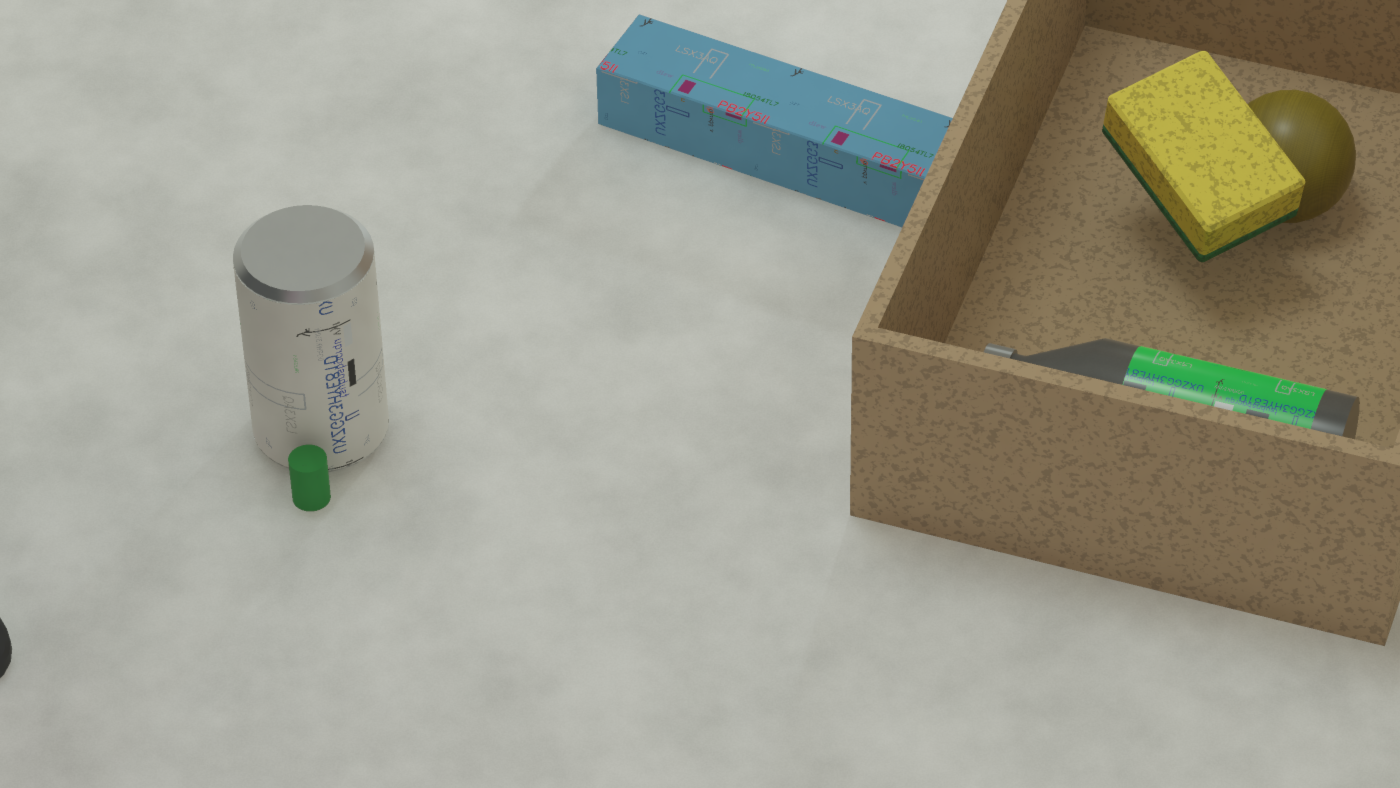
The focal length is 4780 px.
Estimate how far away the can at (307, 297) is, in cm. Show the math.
Actual span ≈ 11.7 cm
Edge pixels: (299, 206), (321, 447)
Apparent span = √((321 - 299)² + (447 - 206)²) = 242 px
Distance from the camera = focal length × actual span / apparent span = 4780 × 11.7 / 242 = 231.1 cm
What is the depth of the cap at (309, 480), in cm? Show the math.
Actual span ≈ 3.2 cm
Edge pixels: (306, 445), (313, 510)
Apparent span = √((313 - 306)² + (510 - 445)²) = 65 px
Distance from the camera = focal length × actual span / apparent span = 4780 × 3.2 / 65 = 235.3 cm
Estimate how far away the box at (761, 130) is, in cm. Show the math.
Actual span ≈ 6.0 cm
Edge pixels: (747, 174), (784, 62)
Apparent span = √((784 - 747)² + (174 - 62)²) = 118 px
Distance from the camera = focal length × actual span / apparent span = 4780 × 6.0 / 118 = 243.1 cm
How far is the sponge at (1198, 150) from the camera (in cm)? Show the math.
Actual span ≈ 9.5 cm
Edge pixels: (1145, 78), (1260, 233)
Apparent span = √((1260 - 1145)² + (233 - 78)²) = 193 px
Distance from the camera = focal length × actual span / apparent span = 4780 × 9.5 / 193 = 235.3 cm
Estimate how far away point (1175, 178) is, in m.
2.318
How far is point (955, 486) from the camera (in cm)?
223.2
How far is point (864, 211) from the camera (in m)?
2.413
